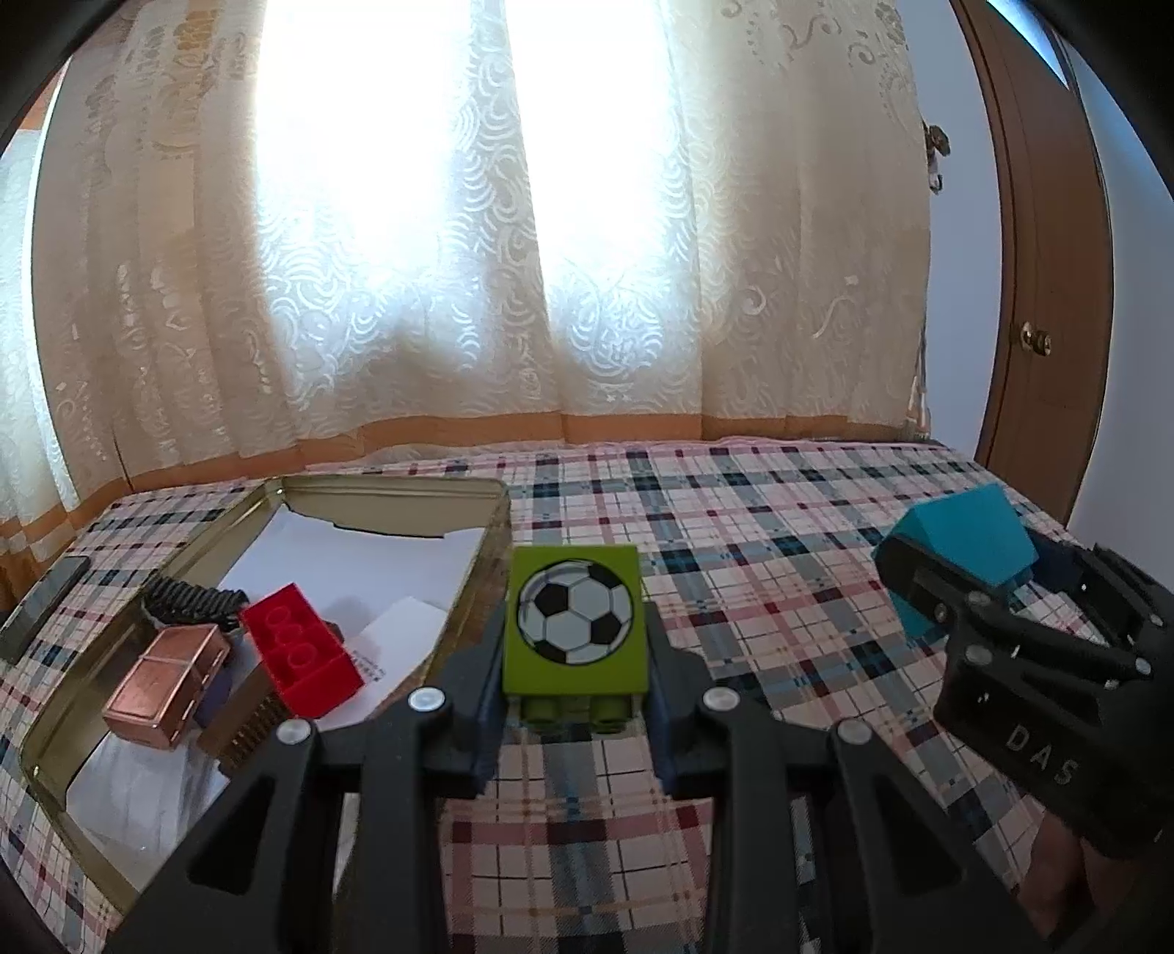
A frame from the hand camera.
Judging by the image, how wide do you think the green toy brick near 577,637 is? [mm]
~31 mm
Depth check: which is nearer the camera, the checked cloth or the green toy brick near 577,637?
the green toy brick
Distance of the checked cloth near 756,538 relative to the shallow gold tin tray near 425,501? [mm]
~228 mm
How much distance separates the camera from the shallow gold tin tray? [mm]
~286 mm
